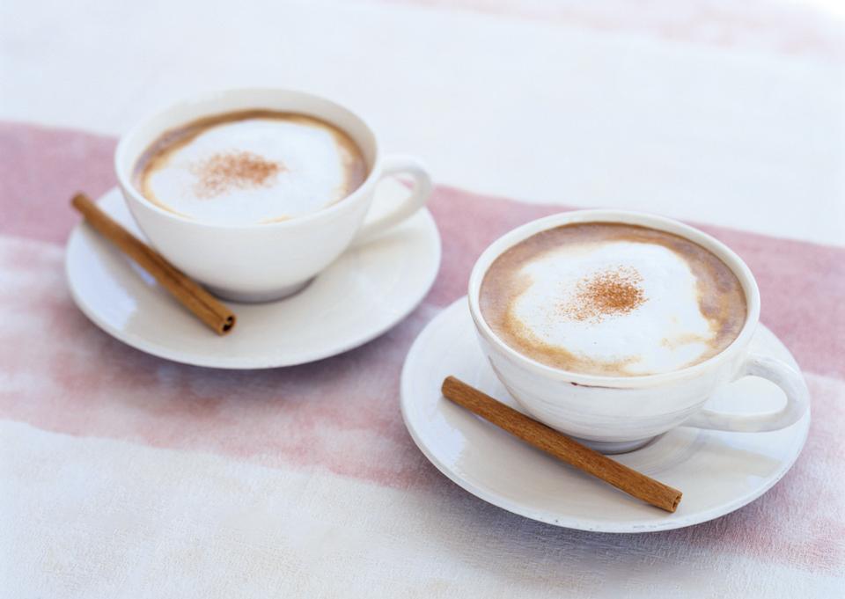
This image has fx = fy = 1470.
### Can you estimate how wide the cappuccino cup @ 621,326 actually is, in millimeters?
85 millimeters

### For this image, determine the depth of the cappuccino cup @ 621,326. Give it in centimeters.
52.2 centimeters

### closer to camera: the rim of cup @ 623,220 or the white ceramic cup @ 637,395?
the white ceramic cup

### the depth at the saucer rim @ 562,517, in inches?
20.0 inches

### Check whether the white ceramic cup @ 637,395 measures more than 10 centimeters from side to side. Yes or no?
no

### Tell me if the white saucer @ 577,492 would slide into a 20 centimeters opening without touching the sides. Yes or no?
yes

